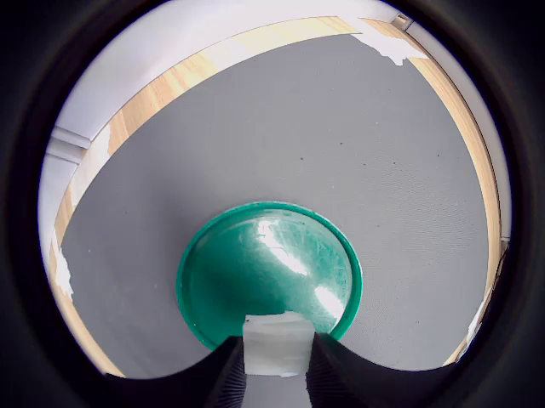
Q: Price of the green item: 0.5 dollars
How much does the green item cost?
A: The green item costs 0.5 dollars.
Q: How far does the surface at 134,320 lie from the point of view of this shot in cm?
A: 10.1 centimeters
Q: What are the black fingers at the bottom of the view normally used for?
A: They are used for gripping and holding objects.
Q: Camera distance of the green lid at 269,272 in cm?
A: 10.3 centimeters
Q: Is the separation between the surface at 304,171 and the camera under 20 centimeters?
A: yep
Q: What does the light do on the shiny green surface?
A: It makes bright white glare spots
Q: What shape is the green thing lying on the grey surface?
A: Round, like a disc
